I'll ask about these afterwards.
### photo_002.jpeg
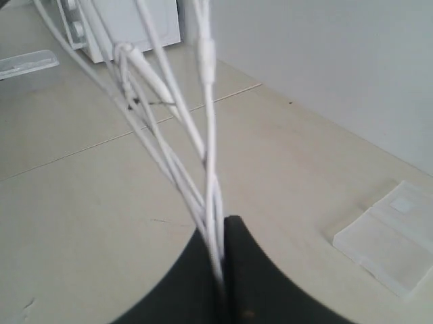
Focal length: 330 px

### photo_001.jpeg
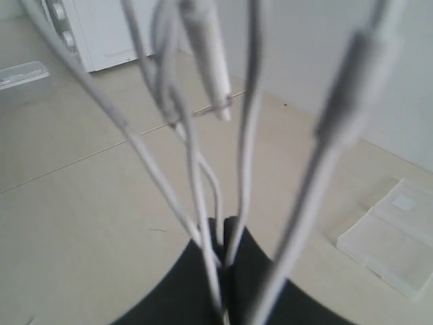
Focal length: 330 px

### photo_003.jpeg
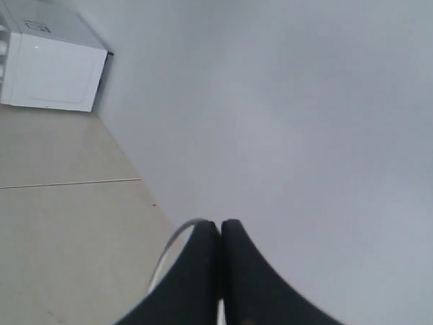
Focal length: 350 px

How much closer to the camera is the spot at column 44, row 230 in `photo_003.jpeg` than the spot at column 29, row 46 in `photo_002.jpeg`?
36.8 cm

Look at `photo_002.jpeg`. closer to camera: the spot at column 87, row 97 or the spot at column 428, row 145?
the spot at column 428, row 145

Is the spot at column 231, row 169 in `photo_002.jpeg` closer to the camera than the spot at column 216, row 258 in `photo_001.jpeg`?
nope

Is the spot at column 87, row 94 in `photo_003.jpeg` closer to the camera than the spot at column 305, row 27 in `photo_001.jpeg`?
nope

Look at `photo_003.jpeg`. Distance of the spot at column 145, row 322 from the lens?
6.6 cm

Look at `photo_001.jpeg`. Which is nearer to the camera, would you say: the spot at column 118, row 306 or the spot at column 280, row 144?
the spot at column 118, row 306

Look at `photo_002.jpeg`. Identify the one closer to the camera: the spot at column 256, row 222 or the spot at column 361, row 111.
the spot at column 256, row 222

